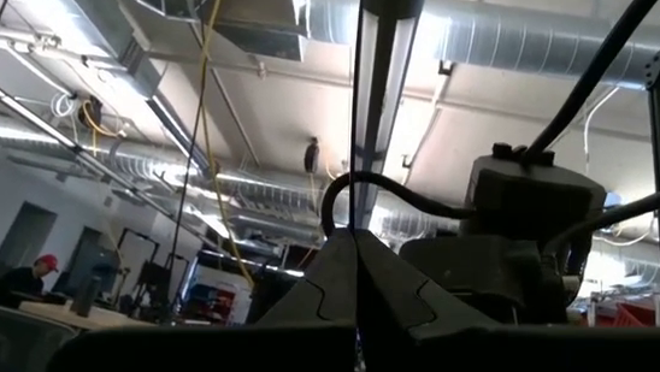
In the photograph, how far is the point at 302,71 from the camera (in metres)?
2.997

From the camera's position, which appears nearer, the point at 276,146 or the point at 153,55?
the point at 153,55

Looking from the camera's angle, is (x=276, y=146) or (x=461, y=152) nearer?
(x=461, y=152)

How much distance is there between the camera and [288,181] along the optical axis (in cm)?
442.0

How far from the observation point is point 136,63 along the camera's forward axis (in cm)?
298.3

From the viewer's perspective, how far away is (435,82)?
2.915 metres

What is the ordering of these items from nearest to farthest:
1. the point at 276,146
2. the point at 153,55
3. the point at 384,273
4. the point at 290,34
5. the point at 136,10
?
the point at 384,273 → the point at 290,34 → the point at 136,10 → the point at 153,55 → the point at 276,146

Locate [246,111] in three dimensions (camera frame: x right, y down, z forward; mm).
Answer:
(-790, -703, 3642)

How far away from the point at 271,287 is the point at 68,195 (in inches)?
186.91

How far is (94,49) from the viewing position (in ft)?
9.134

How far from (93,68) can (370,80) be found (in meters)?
2.327

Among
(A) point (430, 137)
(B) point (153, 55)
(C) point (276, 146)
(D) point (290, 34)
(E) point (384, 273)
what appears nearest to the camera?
(E) point (384, 273)

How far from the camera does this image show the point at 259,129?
3878 mm

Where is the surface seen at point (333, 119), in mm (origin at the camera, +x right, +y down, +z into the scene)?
(24, -587, 3458)

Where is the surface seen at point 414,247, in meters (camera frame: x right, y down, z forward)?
(0.037, 0.027, 0.174)

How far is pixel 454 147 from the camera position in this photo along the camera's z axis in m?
3.597

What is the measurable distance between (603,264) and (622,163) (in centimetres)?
119.1

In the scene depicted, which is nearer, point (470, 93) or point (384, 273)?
point (384, 273)

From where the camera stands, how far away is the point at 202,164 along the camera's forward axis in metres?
4.352

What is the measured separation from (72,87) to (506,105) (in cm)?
397.3

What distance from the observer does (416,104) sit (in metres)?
3.198

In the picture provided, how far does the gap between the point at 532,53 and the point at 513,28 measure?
154 mm

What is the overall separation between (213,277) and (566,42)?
13.385 ft
